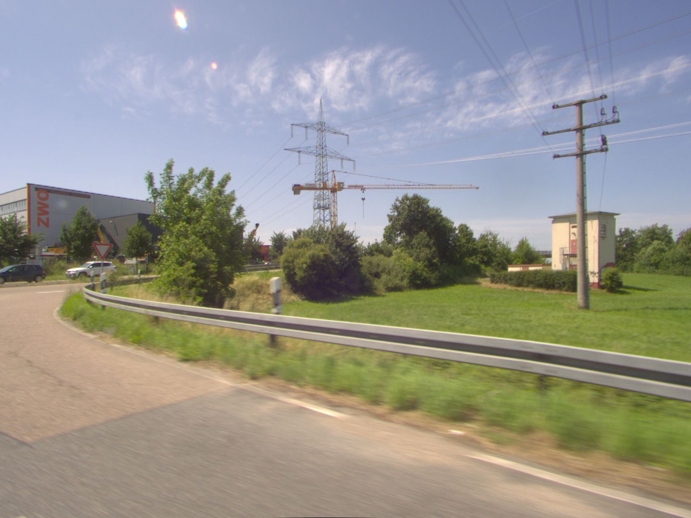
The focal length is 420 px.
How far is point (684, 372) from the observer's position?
12870 millimetres

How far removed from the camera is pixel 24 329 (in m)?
10.2

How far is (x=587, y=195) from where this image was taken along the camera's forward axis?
119 ft

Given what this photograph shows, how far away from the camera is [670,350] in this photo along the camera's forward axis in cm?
1622

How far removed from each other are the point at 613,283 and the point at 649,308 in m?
22.3

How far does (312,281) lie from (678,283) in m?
72.4

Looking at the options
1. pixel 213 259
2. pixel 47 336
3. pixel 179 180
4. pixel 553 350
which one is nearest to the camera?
pixel 47 336

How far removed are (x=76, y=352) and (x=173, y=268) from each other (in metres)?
13.8

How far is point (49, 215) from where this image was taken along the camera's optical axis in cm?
6750

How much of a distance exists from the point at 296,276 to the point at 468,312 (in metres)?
17.7

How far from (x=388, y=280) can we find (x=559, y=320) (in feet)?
109

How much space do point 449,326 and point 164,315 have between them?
1708 cm

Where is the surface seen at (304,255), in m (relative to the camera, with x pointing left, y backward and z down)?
(4.18, -42.78, -0.33)

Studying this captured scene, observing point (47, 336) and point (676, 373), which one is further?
point (676, 373)

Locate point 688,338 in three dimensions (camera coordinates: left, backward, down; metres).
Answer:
(-14.71, -19.00, 3.30)

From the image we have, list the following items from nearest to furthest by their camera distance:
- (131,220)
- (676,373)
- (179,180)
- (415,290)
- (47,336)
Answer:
(47,336), (676,373), (179,180), (415,290), (131,220)

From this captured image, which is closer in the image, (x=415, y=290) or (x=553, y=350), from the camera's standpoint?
(x=553, y=350)

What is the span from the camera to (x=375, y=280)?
58.2 m

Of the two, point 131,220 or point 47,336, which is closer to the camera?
point 47,336

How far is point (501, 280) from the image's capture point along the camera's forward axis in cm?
6929

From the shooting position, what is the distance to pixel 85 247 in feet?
167

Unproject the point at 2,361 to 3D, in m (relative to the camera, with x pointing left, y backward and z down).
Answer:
(5.63, -6.65, 1.62)

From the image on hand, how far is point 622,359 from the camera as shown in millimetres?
14718
